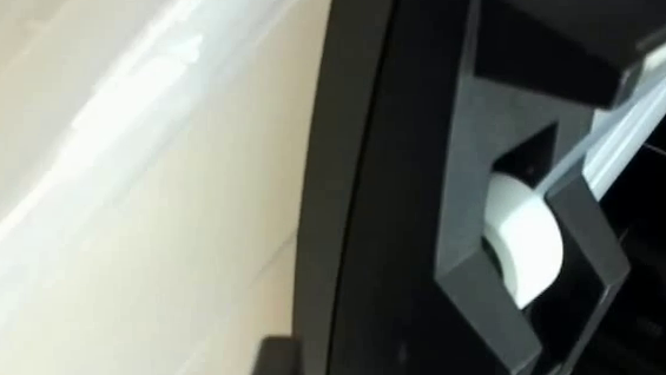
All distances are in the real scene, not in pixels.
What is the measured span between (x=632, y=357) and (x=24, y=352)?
763mm

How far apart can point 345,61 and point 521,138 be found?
44 millimetres

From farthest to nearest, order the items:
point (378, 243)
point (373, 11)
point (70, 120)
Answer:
point (378, 243)
point (373, 11)
point (70, 120)

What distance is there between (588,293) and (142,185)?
121mm

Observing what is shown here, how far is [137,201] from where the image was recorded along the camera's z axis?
0.601 feet

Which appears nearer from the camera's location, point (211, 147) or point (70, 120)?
point (70, 120)

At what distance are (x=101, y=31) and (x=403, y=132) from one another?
2.48 inches

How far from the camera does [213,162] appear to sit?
19.6 cm

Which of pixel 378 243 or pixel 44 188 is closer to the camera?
pixel 44 188

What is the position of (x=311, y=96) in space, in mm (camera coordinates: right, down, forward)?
(-5, -21, 209)

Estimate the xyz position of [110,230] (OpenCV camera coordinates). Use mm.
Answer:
(-46, 9, 182)

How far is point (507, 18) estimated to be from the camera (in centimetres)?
16.3

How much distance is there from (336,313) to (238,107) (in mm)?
65

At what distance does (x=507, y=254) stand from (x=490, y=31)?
0.206ft

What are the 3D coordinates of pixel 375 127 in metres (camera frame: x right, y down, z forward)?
(0.009, -0.013, 0.189)

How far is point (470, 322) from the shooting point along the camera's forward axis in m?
0.196

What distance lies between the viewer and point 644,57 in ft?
0.520

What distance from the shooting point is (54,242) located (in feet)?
0.541

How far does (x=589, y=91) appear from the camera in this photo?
159 mm

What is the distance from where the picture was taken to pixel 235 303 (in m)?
0.238

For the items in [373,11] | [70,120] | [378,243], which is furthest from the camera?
[378,243]

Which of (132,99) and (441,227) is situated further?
(441,227)

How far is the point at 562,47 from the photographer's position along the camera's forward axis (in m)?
0.158
